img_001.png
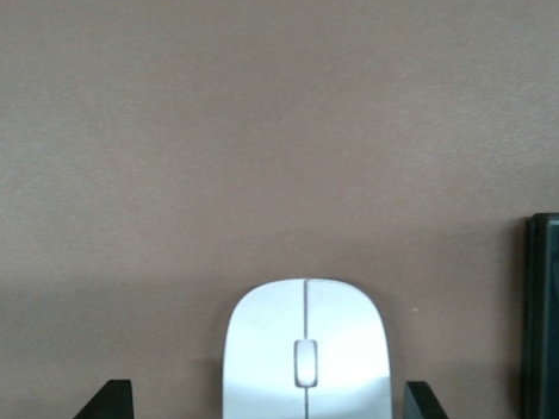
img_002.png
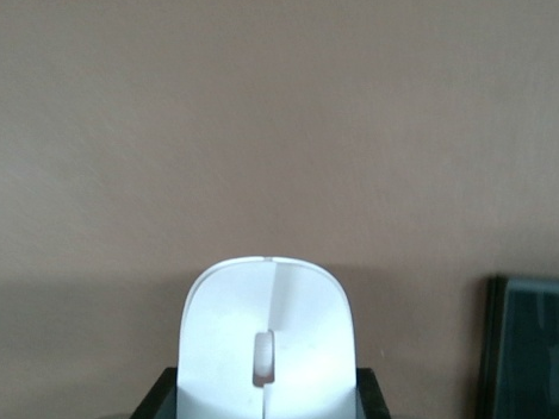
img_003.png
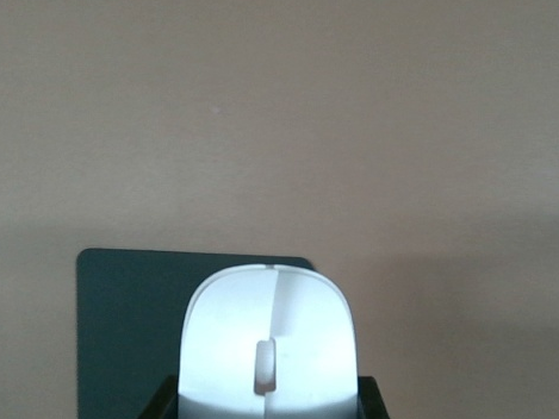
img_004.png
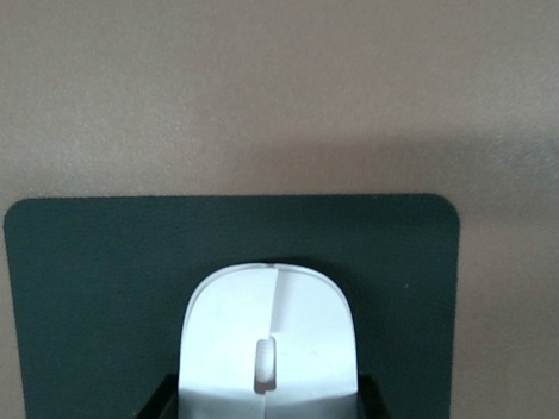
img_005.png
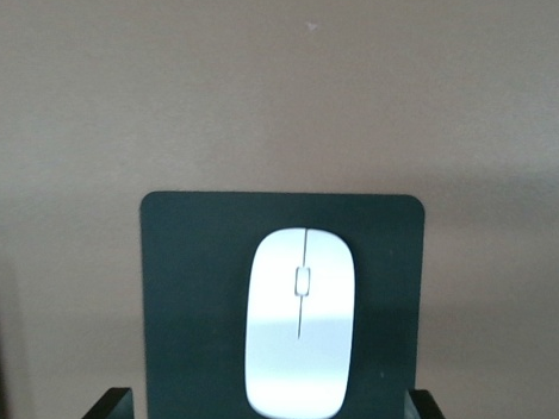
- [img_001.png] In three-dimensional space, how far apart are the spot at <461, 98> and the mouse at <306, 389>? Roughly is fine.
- 12cm.
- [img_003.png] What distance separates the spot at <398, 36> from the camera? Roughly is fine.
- 27cm.
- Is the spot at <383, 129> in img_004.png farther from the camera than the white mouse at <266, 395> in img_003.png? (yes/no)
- Yes.
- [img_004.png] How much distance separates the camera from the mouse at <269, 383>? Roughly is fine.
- 14cm.
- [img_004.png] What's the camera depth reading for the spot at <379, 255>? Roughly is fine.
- 16cm.
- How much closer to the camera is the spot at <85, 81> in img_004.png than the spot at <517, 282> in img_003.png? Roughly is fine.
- 10cm.
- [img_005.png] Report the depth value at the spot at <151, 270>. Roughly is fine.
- 27cm.
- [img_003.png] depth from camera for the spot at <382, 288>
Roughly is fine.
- 27cm.
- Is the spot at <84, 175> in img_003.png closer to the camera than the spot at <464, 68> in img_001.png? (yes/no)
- No.
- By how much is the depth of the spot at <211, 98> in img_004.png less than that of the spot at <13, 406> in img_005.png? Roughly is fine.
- 13cm.
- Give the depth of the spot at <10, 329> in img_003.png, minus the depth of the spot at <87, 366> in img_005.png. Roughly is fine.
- 4cm.
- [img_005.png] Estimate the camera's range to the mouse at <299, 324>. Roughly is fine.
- 25cm.
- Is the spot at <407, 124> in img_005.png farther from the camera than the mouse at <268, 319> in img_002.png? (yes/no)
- Yes.
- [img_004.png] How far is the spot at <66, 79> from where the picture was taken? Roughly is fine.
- 16cm.
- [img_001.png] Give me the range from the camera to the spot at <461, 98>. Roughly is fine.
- 17cm.
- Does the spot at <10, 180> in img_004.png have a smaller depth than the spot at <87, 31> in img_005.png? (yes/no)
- Yes.
